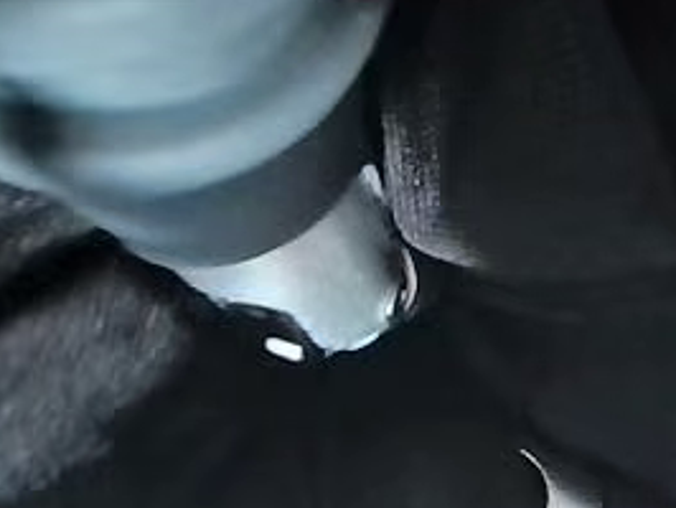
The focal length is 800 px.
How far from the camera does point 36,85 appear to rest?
2.24 inches

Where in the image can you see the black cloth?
[623, 102]

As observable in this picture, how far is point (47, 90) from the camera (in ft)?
0.189

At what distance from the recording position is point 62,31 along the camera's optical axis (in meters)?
0.052

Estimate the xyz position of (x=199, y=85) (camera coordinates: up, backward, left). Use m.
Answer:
(0.012, -0.058, 0.009)

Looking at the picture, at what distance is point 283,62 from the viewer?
0.192ft

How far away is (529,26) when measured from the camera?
6.5 centimetres

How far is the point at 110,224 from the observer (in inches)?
2.71

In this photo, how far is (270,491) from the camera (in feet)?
0.343

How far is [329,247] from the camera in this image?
0.073 m
